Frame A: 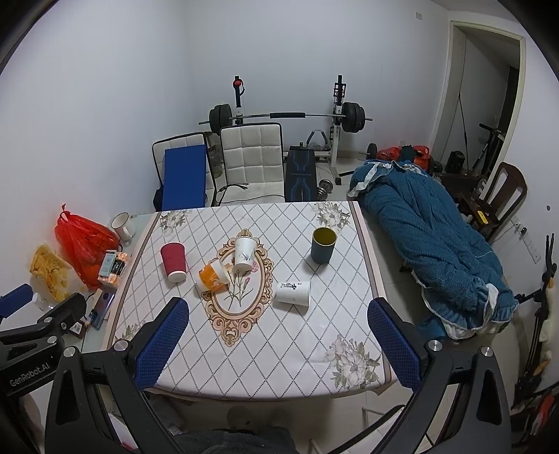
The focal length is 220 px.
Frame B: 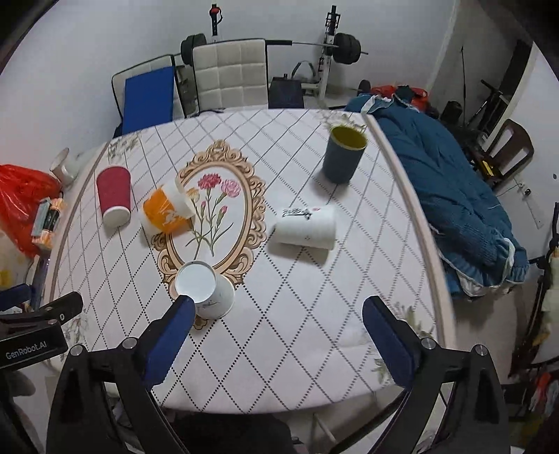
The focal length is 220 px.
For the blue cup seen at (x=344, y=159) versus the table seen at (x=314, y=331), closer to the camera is the table.
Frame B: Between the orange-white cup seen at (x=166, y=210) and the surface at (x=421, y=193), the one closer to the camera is the orange-white cup seen at (x=166, y=210).
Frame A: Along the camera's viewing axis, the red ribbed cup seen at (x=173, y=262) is 24 inches out.
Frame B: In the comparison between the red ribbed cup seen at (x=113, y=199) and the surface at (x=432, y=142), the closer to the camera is the red ribbed cup seen at (x=113, y=199).
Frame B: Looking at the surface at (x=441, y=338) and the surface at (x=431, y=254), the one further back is the surface at (x=431, y=254).
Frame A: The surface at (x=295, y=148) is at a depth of 87 inches.
